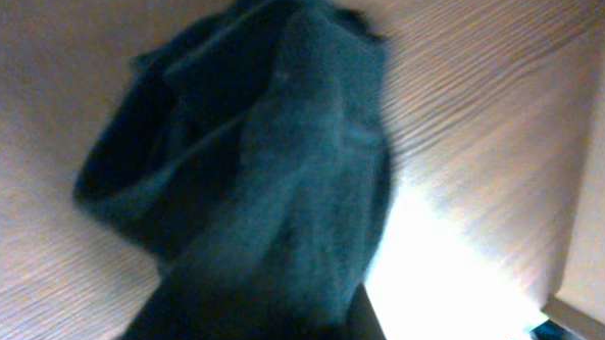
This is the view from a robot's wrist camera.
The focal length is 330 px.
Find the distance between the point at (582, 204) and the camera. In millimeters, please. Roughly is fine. 397 mm
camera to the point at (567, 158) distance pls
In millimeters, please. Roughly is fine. 337 mm
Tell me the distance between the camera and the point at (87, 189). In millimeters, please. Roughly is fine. 124 mm
